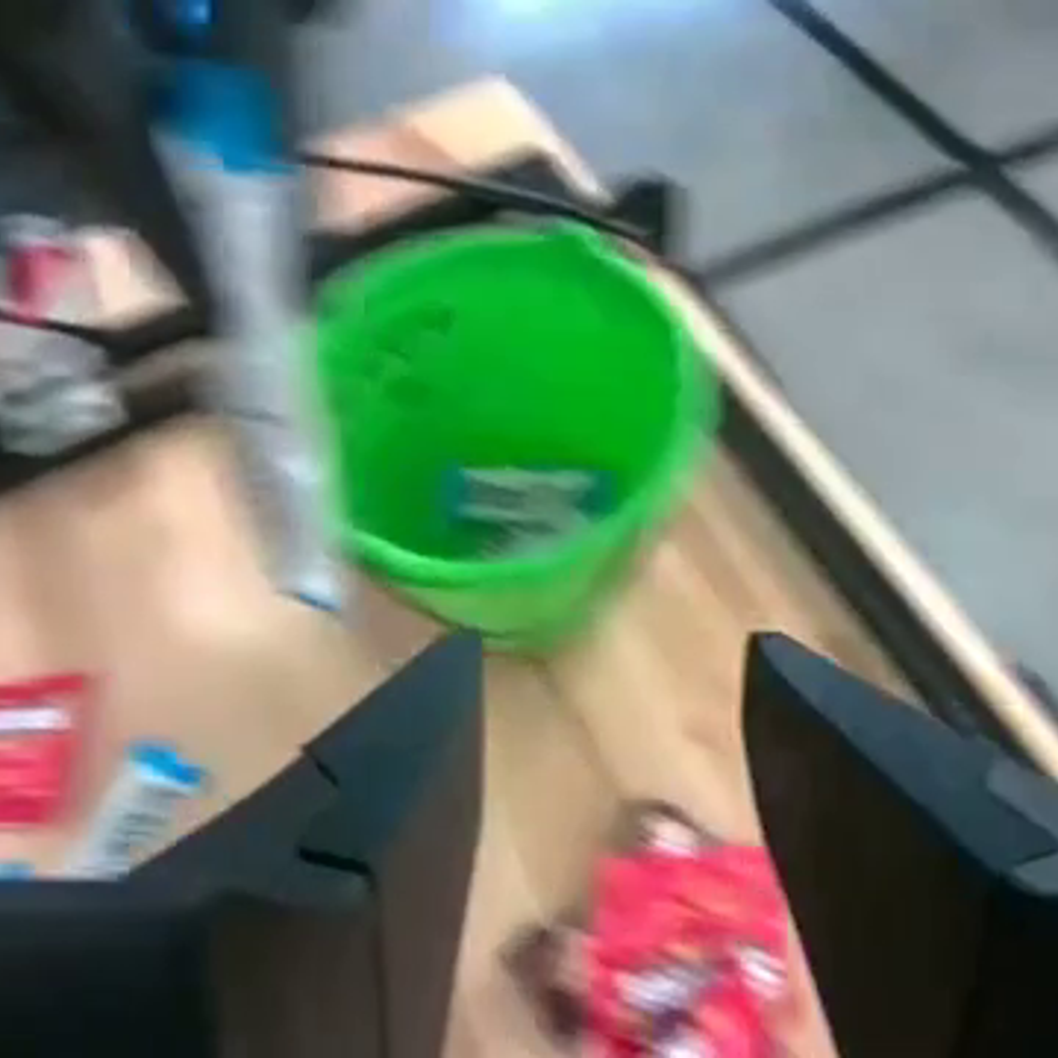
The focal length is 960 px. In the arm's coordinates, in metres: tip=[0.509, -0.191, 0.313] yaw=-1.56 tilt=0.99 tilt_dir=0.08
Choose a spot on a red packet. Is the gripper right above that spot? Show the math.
Red packet: pixel (1, 733)
Spot straight below the gripper: (660, 1048)
Gap right in the picture ≈ -0.295 m
Gap up in the picture ≈ 0.128 m
Picture right, in the arm's axes = (cos(yaw), sin(yaw)) = (cos(-1.56), sin(-1.56)) = (0.011, -1.000)
Picture up, in the arm's axes = (-sin(yaw), cos(yaw)) = (1.000, 0.011)
Move = gap right * picture right + gap up * picture up = -0.295 * (0.011, -1.000) + 0.128 * (1.000, 0.011) = (0.125, 0.296) m
Target = tip + move = (0.509, -0.191) + (0.125, 0.296) = (0.634, 0.105) m
Length of the move = sqrt(0.125^2 + 0.296^2) = 0.321 m
Lined up (within 0.02 m)? 0.321 >= 0.02, so no
